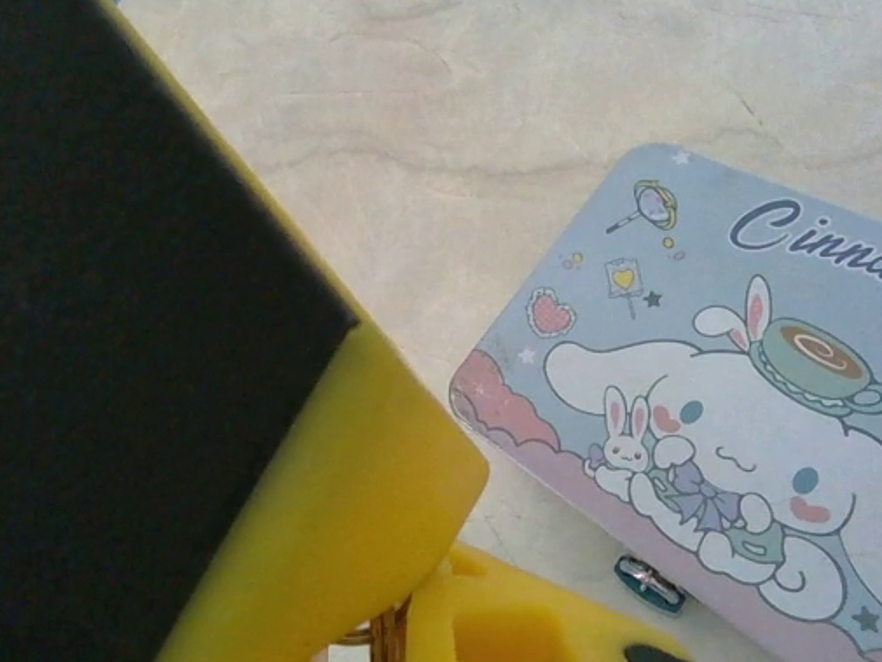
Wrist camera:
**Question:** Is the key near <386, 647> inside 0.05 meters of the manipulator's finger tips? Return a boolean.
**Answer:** true

